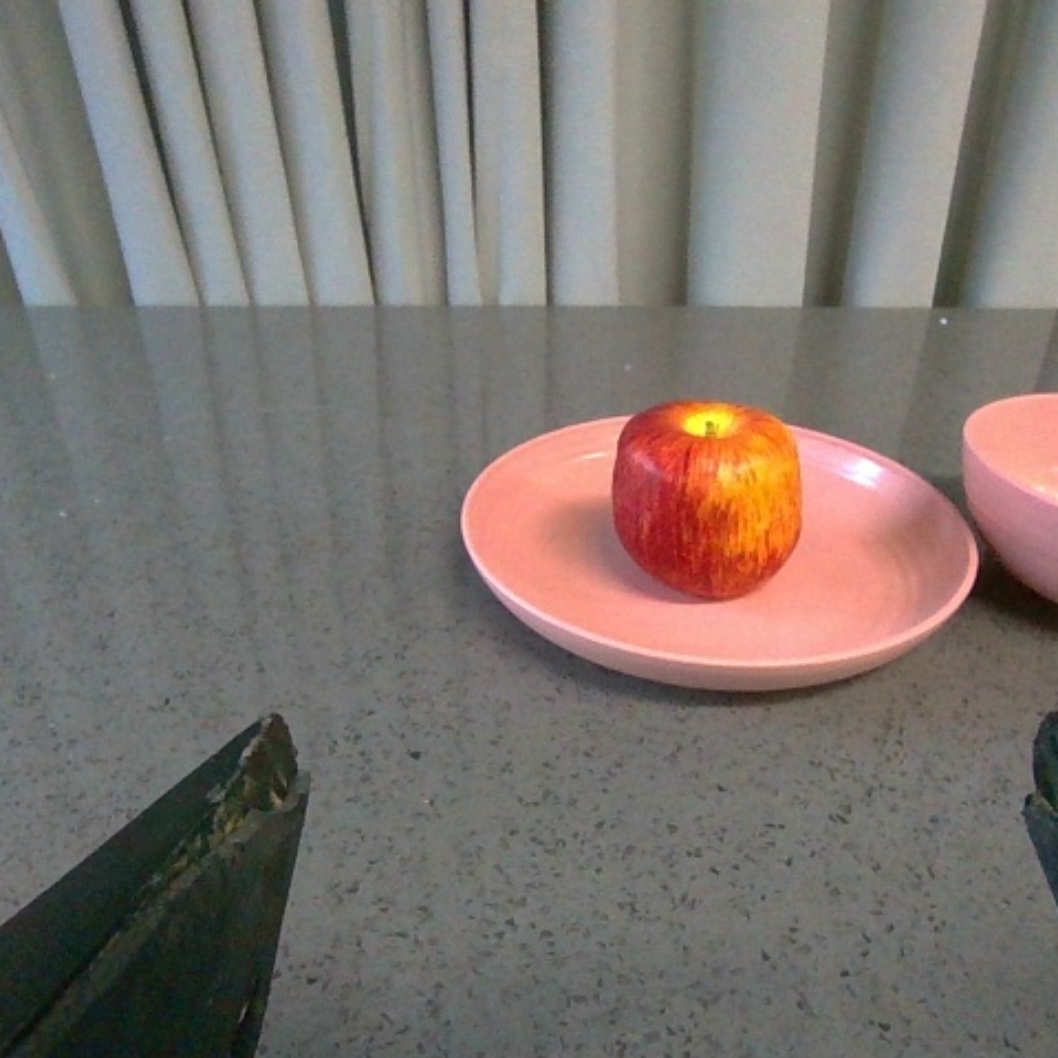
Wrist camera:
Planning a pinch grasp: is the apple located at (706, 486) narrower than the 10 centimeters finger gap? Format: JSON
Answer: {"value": true}
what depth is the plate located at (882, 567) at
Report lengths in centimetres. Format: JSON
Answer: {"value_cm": 35.2}
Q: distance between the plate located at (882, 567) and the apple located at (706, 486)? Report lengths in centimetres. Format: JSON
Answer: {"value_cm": 10.0}
